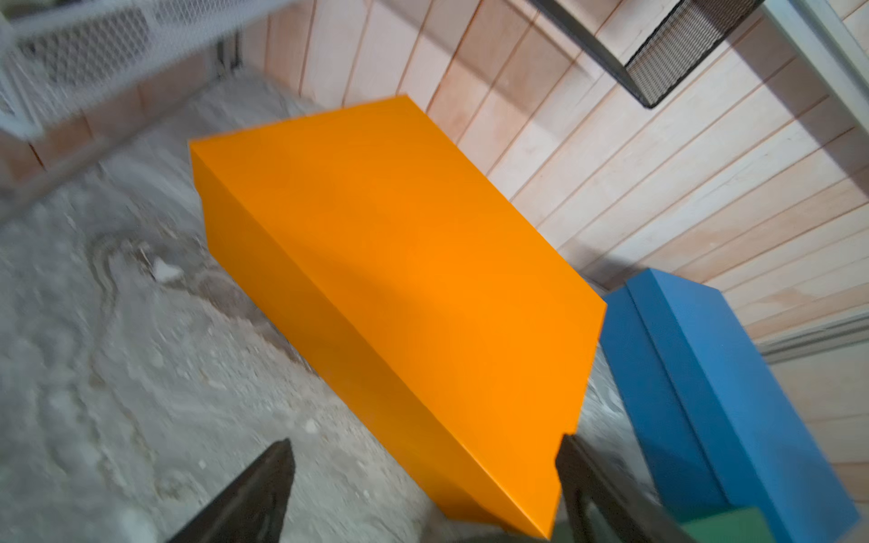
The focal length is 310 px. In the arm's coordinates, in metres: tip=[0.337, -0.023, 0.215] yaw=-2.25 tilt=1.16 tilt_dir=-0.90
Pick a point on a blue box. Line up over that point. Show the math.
Blue box: at (731, 451)
Spot straight below the gripper: (314, 489)
Offset right in the picture ≈ 0.431 m
Offset up in the picture ≈ 0.039 m
Picture right, in the arm's axes = (cos(yaw), sin(yaw)) = (cos(-2.25), sin(-2.25)) = (-0.628, -0.778)
Picture up, in the arm's axes = (-sin(yaw), cos(yaw)) = (0.778, -0.628)
Move = offset right × picture right + offset up × picture up = 0.431 × (-0.628, -0.778) + 0.039 × (0.778, -0.628) = (-0.240, -0.360) m
Goal = tip + move = (0.337, -0.023) + (-0.240, -0.360) = (0.097, -0.383) m
Distance to move = √((-0.240)² + (-0.360)²) = 0.433 m
Lined up already (within 0.02 m)? 0.433 ≥ 0.02, so no
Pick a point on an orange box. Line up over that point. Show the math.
Orange box: at (441, 317)
Spot straight below the gripper: (314, 489)
Offset right in the picture ≈ 0.048 m
Offset up in the picture ≈ 0.093 m
Picture right, in the arm's axes = (cos(yaw), sin(yaw)) = (cos(-2.25), sin(-2.25)) = (-0.628, -0.778)
Picture up, in the arm's axes = (-sin(yaw), cos(yaw)) = (0.778, -0.628)
Move = offset right × picture right + offset up × picture up = 0.048 × (-0.628, -0.778) + 0.093 × (0.778, -0.628) = (0.042, -0.096) m
Goal = tip + move = (0.337, -0.023) + (0.042, -0.096) = (0.379, -0.119) m
Distance to move = √(0.042² + (-0.096)²) = 0.105 m
Lined up already (within 0.02 m)? 0.105 ≥ 0.02, so no
